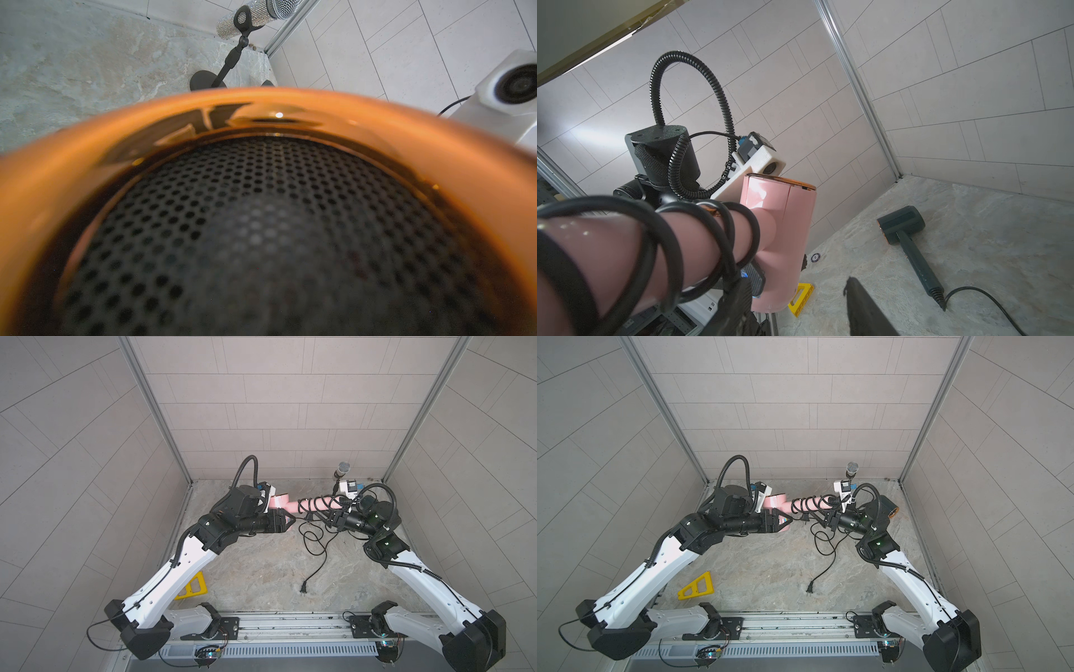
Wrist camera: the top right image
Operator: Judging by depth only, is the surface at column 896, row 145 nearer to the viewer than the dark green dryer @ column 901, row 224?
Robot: no
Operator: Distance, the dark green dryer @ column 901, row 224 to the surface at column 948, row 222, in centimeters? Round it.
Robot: 12 cm
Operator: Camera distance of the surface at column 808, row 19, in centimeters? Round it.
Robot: 71 cm
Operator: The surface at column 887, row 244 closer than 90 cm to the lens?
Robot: yes
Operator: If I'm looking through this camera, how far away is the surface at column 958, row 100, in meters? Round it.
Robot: 0.50 m
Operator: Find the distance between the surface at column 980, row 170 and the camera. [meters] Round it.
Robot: 0.56 m
